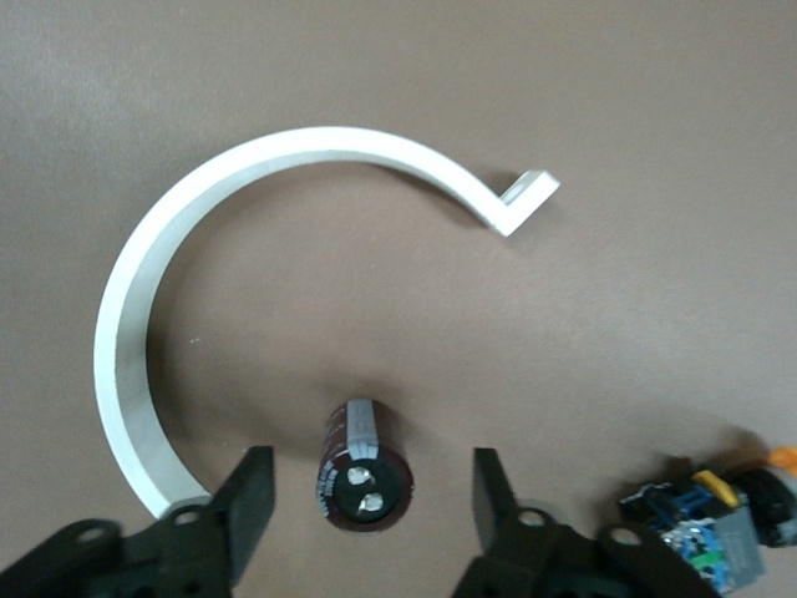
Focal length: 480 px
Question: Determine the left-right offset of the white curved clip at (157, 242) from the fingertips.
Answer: Looks like 6.8 cm left.

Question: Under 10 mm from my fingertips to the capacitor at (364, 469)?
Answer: no

